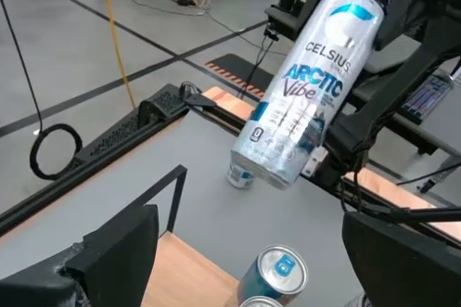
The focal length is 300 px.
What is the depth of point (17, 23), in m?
2.473
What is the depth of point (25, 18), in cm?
256.8
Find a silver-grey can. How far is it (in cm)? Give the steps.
Pixel: (275, 277)
Edge pixels: (246, 273), (289, 301)
Apparent size = sqrt((289 - 246)^2 + (301 - 273)^2) = 51 px
Real size ≈ 4.9 cm
Depth = focal length * real size / apparent size = 300 * 4.9 / 51 = 28.8 cm
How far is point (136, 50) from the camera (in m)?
2.657
